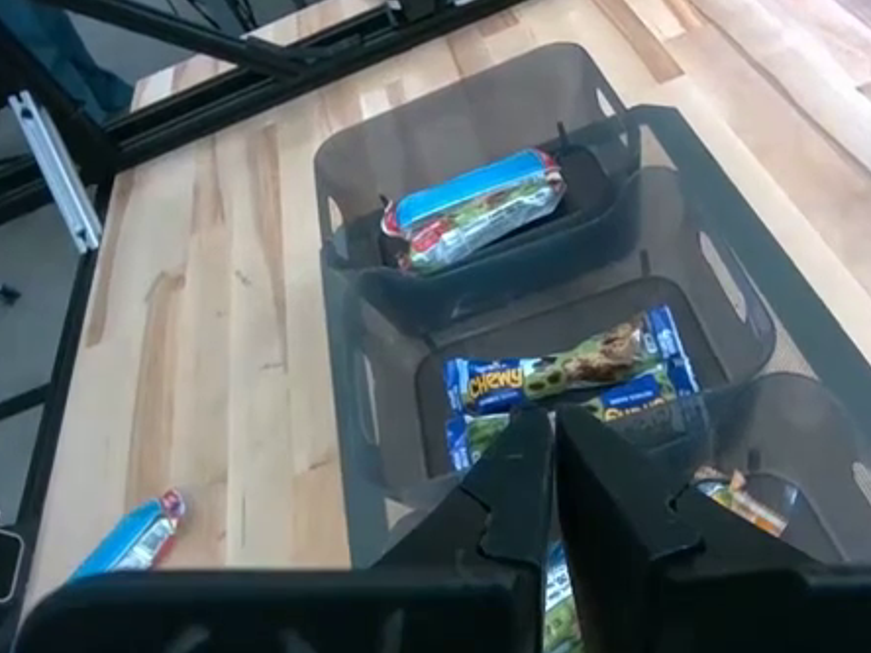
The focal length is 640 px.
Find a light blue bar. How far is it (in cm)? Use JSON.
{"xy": [475, 204], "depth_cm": 43.9}
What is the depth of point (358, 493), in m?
0.372
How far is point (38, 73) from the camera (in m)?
0.577
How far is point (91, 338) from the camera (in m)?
0.522
